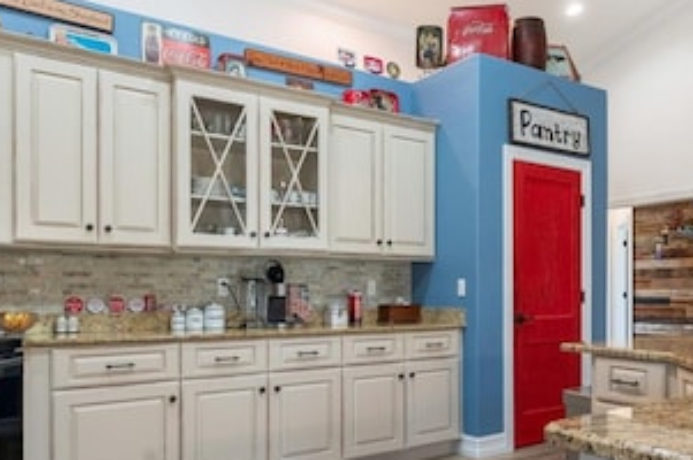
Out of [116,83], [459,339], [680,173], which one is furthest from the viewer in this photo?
[680,173]

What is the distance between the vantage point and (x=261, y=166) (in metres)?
3.84

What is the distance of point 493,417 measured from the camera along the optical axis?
13.4ft

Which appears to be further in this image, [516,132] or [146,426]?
[516,132]

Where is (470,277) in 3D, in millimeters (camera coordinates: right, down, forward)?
(858, 331, 4169)

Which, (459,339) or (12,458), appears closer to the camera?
(12,458)

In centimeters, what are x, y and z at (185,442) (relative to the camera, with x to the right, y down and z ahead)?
(-80, 109, 320)

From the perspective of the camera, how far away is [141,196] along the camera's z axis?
346 centimetres

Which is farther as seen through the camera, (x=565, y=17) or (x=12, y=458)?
(x=565, y=17)

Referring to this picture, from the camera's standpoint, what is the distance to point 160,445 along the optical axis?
3.13 meters

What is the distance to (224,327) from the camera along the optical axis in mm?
3785

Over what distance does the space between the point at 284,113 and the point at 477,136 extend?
4.23 ft

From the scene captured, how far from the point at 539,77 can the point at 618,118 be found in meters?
2.36

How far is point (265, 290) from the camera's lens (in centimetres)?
404

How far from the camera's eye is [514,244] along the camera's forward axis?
169 inches

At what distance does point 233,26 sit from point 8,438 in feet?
11.7

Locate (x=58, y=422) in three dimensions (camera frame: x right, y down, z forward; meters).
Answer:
(-1.29, 0.89, 2.93)

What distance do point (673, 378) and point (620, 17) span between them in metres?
4.98

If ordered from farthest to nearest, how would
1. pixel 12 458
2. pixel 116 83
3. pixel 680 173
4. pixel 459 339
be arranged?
pixel 680 173 → pixel 459 339 → pixel 116 83 → pixel 12 458

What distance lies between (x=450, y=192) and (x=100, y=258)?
2.27 meters

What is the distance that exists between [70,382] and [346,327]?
1590 millimetres

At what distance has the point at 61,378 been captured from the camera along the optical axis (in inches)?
116

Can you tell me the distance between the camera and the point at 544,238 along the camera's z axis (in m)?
4.46
